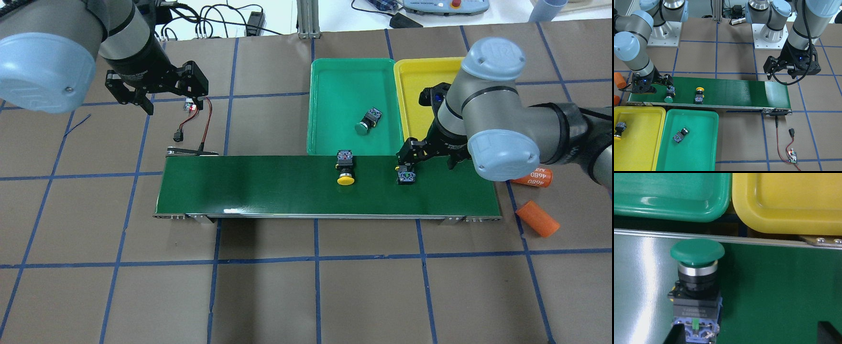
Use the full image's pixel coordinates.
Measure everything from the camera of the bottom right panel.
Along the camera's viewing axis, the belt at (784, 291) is 18.3 cm out.
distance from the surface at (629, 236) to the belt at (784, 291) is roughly 13.6 cm
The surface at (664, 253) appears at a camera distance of 18.1 cm.
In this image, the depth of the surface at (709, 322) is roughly 15.9 cm.
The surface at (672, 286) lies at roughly 18.8 cm from the camera.
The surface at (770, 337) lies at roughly 19.4 cm from the camera.
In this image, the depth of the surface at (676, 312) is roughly 16.0 cm.
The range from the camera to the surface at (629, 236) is 18.0 cm.
